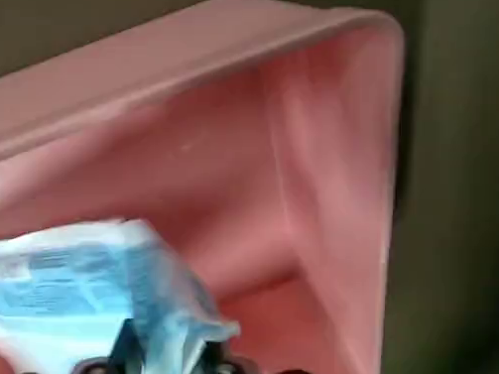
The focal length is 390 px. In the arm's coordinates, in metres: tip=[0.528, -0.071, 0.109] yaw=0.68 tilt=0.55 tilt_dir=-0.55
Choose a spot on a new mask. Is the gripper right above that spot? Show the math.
New mask: at (66, 294)
Spot straight below the gripper: (174, 335)
Error right in the image: about -0.048 m
Error up in the image: about -0.015 m (as if seen from straight overhead; perspective puts the point's pixel above the landing spot)
Image right, in the arm's axes = (cos(yaw), sin(yaw)) = (cos(0.68), sin(0.68)) = (0.778, 0.629)
Image up, in the arm's axes = (-sin(yaw), cos(yaw)) = (-0.629, 0.778)
Move = error right * image right + error up * image up = -0.048 * (0.778, 0.629) + (-0.015) * (-0.629, 0.778) = (-0.028, -0.042) m
New position = tip + move = (0.528, -0.071) + (-0.028, -0.042) = (0.500, -0.113) m
Length of the move = sqrt((-0.028)^2 + (-0.042)^2) = 0.050 m
Lined up (within 0.02 m)? 0.050 >= 0.02, so no
